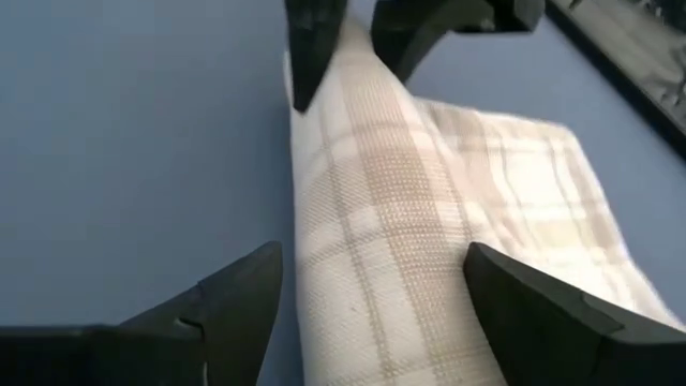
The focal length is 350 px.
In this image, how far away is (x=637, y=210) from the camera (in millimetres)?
260

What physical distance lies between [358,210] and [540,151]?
0.587 feet

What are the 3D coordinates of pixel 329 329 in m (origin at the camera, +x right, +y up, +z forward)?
(-0.004, -0.040, 0.104)

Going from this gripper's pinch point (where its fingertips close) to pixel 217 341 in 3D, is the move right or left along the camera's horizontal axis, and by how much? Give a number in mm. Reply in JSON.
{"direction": "left", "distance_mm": 33}

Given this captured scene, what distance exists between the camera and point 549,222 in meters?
0.204

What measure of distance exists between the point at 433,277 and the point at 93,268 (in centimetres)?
11.4

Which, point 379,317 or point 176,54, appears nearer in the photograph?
point 379,317

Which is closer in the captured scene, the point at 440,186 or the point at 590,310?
the point at 590,310

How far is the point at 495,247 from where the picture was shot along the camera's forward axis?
0.400 feet

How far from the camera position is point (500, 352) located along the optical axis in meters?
0.088

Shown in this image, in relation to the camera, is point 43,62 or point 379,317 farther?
point 43,62

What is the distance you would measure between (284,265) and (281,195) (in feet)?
0.111

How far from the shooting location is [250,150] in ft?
0.559

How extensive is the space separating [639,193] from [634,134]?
0.098 metres

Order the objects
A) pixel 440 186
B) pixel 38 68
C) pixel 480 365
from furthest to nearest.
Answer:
pixel 38 68, pixel 440 186, pixel 480 365

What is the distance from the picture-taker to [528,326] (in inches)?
3.01

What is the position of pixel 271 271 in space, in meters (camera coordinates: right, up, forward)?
(-0.019, -0.020, 0.091)

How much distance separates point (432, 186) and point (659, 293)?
20.1cm

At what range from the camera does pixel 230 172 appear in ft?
0.524

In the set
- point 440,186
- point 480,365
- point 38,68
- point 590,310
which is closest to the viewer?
point 590,310

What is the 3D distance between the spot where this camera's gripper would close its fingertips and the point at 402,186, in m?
0.024

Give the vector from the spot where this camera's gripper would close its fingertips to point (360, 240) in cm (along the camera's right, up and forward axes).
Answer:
(-0.5, 0.4, 0.1)

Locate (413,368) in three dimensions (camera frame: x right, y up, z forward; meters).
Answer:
(0.019, -0.046, 0.093)

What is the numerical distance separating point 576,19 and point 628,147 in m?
0.222

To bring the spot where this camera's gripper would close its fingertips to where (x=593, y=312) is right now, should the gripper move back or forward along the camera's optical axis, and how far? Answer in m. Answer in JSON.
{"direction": "back", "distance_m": 0.044}

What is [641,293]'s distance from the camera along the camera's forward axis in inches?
7.63

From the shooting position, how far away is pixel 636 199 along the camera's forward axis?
26.9 cm
